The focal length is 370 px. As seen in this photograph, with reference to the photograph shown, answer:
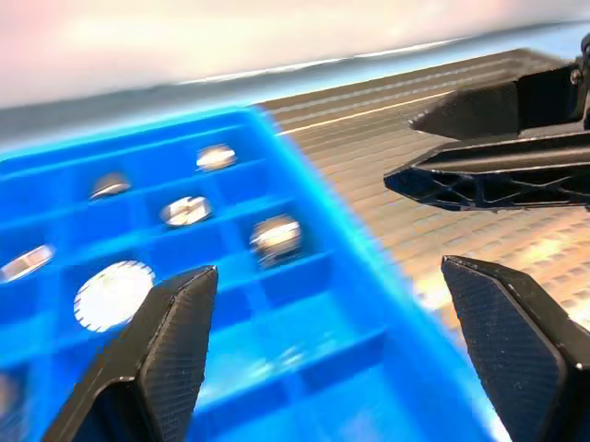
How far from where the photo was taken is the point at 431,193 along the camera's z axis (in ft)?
0.508

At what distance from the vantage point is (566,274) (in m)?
0.274

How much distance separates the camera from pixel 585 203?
0.395ft

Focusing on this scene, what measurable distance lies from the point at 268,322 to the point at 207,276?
0.434 ft

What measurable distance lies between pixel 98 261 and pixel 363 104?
16.29 inches

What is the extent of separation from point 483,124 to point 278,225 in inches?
5.42

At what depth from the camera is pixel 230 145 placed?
0.322m

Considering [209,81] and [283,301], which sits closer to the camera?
[283,301]

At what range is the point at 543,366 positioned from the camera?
0.063m

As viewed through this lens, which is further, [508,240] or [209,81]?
[209,81]

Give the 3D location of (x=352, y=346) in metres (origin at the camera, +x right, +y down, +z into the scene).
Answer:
(0.028, 0.060, 0.174)

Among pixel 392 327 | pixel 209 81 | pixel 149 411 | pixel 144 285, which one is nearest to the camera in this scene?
pixel 149 411

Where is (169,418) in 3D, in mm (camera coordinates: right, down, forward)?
(-24, 37, 69)

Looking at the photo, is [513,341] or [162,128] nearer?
[513,341]

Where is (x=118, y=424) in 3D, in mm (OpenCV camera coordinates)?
(-30, 34, 60)

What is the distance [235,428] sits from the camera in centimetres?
17.7

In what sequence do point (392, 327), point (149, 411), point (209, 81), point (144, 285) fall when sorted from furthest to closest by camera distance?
1. point (209, 81)
2. point (144, 285)
3. point (392, 327)
4. point (149, 411)

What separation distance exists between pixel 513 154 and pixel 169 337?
12.7 centimetres

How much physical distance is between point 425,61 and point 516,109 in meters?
0.514

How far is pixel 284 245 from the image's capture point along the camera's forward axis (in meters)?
0.247

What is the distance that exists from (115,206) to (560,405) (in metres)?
0.268

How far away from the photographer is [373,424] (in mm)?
177

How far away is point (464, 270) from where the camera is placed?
0.092 m
